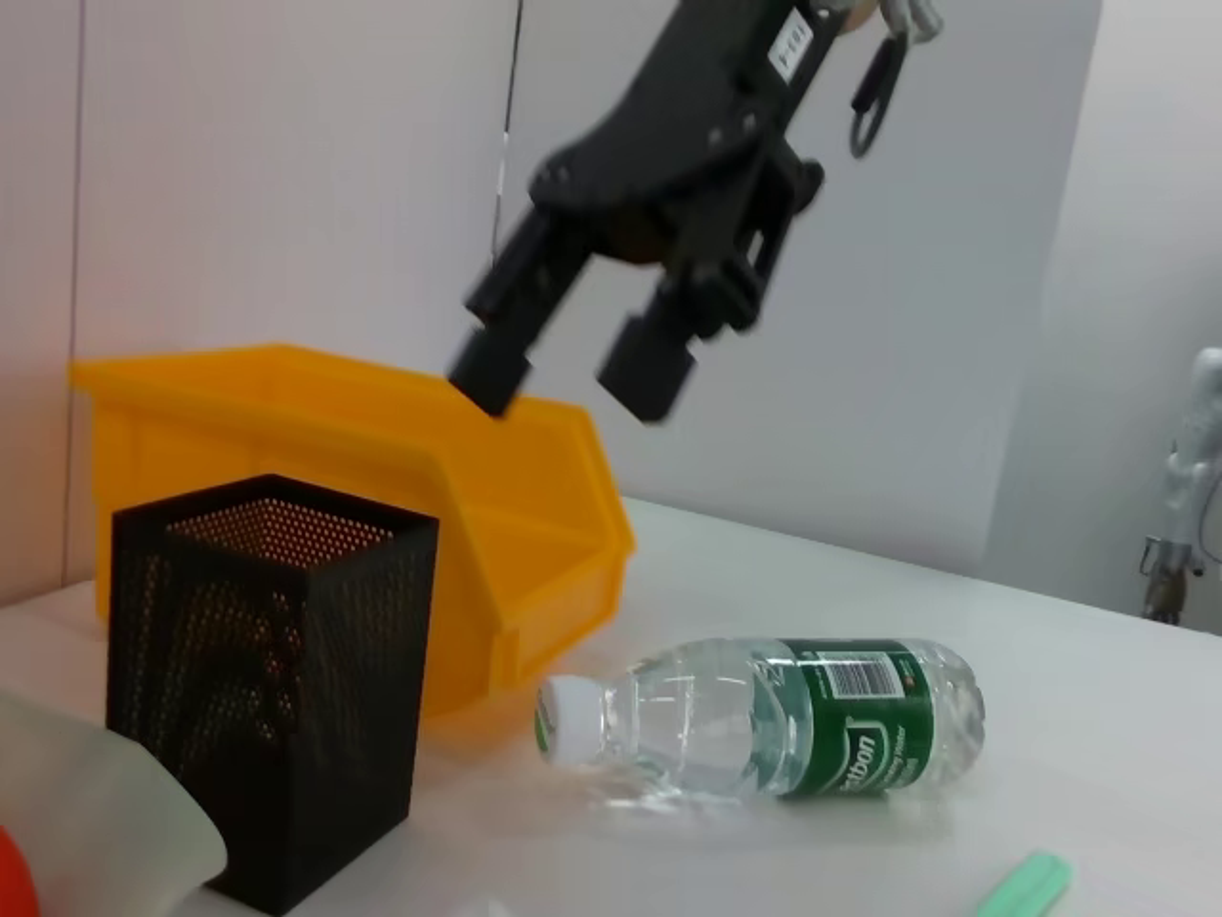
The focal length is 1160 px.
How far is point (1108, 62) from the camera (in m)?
2.289
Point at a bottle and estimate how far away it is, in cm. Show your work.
Position in the image: (715, 717)
Opposite edges: (535, 718), (984, 718)
Size in pixels = 984 − 535 = 449 px
Actual size ≈ 18.2 cm
Depth = focal length × actual size ÷ size in pixels = 1160 × 18.2 ÷ 449 = 47.0 cm
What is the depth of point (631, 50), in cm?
84.7
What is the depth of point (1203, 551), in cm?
226.0
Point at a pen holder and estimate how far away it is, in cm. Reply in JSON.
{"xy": [270, 597], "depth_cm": 32.8}
